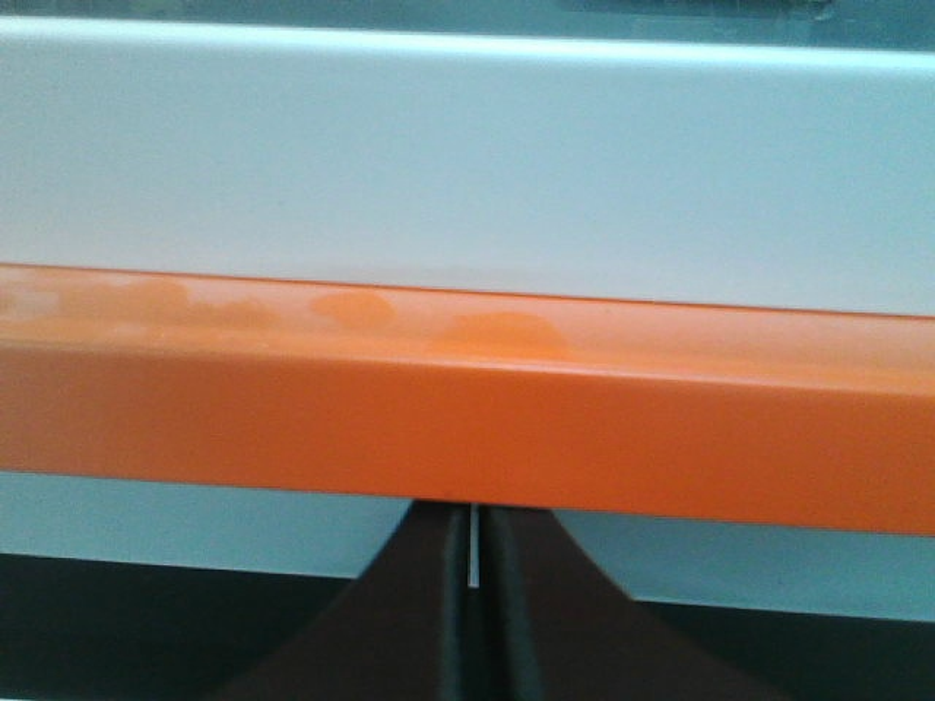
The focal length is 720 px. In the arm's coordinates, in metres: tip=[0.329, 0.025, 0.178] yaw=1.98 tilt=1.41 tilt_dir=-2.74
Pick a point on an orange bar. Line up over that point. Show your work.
Orange bar: pixel (468, 425)
Where the gripper would land: (470, 508)
Error right in the image ≈ -0.001 m
Error up in the image ≈ -0.013 m (measured parallel to the ground, though from here the point appears above the landing spot)
Image right, in the arm's axes = (cos(yaw), sin(yaw)) = (cos(1.98), sin(1.98)) = (-0.398, 0.917)
Image up, in the arm's axes = (-sin(yaw), cos(yaw)) = (-0.917, -0.398)
Move = error right · image right + error up · image up = -0.001 · (-0.398, 0.917) + (-0.013) · (-0.917, -0.398) = (0.012, 0.004) m
Target = tip + move = (0.329, 0.025) + (0.012, 0.004) = (0.341, 0.029) m
Length of the move = √(0.012² + 0.004²) = 0.013 m
Lined up before moving (within 0.02 m)? 0.013 < 0.02, so yes
